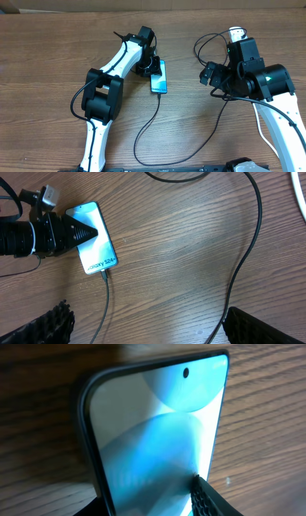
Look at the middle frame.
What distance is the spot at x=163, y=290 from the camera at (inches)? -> Approximately 13.5in
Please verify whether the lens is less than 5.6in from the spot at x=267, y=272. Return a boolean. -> False
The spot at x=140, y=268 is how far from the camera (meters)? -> Approximately 0.353m
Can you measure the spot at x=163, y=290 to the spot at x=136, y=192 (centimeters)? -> Approximately 22.1cm
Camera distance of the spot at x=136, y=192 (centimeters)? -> Approximately 33.7cm
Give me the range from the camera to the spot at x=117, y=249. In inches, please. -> Approximately 14.3in
